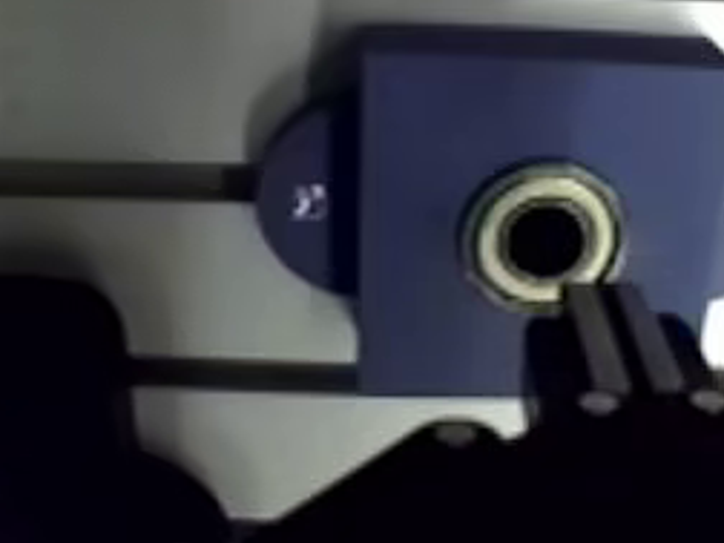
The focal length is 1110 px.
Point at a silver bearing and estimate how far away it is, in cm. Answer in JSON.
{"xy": [544, 214], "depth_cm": 22.1}
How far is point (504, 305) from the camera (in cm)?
22.7
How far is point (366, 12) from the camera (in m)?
0.227
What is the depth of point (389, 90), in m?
0.209
